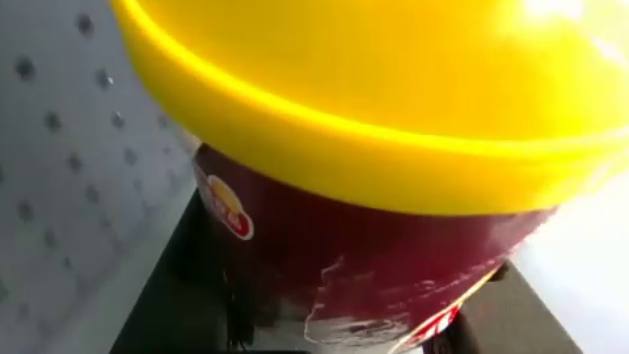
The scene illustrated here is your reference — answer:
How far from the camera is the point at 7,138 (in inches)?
5.50

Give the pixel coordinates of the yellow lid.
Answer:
(395, 43)

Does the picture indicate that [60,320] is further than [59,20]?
Yes

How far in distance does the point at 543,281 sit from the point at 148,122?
243 mm

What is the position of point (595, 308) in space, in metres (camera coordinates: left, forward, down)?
(-0.162, 0.262, 0.076)

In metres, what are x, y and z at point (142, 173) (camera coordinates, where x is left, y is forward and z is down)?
(0.094, 0.229, -0.002)

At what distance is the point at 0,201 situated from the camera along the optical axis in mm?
149

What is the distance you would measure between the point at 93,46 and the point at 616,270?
314mm

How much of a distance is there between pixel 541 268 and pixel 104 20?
0.270 m

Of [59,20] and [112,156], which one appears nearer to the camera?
[59,20]

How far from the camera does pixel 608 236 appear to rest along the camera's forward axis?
0.292m

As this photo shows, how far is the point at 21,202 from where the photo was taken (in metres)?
0.158

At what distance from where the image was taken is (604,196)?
311mm

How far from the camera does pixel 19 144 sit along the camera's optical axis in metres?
0.146

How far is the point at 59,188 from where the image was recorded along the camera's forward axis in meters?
0.175

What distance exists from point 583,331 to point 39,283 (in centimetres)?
28.4

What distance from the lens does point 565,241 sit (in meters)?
0.285
